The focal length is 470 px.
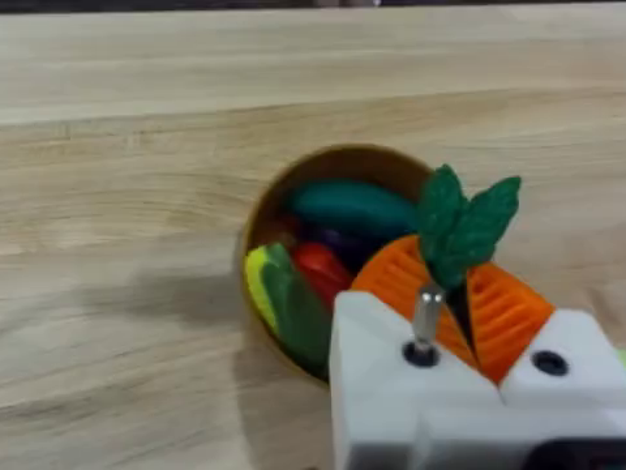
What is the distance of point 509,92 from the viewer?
1.380 feet

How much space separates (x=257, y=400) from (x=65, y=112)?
23.9 centimetres

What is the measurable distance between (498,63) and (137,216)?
33.5 cm

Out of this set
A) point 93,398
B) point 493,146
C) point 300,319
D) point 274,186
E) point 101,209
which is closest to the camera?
point 300,319

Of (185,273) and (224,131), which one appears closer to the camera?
(185,273)

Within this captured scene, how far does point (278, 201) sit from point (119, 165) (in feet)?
0.440

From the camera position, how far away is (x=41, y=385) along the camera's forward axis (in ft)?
0.946

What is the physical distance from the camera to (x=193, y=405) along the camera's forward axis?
30.2 cm

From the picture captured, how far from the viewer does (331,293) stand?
276mm

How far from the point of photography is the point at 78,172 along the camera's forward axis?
12.86 inches

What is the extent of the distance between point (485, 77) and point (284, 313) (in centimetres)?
31.3

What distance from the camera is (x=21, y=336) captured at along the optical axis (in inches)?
11.55

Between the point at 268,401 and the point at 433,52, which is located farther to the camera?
the point at 433,52

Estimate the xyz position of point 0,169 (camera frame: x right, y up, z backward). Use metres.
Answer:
(-0.207, 0.044, -0.317)

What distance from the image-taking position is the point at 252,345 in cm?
31.9

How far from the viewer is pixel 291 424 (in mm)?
311

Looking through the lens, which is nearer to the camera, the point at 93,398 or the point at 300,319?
the point at 300,319

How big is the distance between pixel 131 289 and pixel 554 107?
1.267 feet

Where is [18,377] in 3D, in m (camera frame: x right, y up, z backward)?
(-0.177, -0.086, -0.287)

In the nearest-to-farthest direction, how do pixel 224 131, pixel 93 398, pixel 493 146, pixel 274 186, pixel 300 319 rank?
pixel 300 319
pixel 274 186
pixel 93 398
pixel 224 131
pixel 493 146

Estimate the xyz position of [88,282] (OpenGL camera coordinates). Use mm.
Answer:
(-146, -31, -309)

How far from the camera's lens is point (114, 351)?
301 millimetres

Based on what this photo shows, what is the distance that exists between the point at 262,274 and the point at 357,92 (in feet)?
0.749
